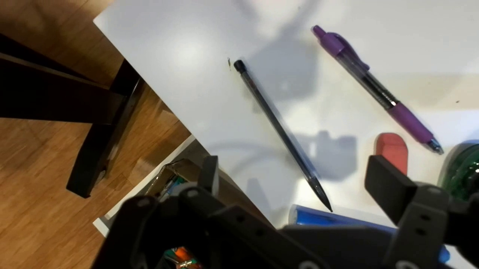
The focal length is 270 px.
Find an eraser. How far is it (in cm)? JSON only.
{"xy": [392, 149], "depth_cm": 21.9}
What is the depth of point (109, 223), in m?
0.530
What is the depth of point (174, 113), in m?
0.236
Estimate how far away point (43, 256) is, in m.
1.061
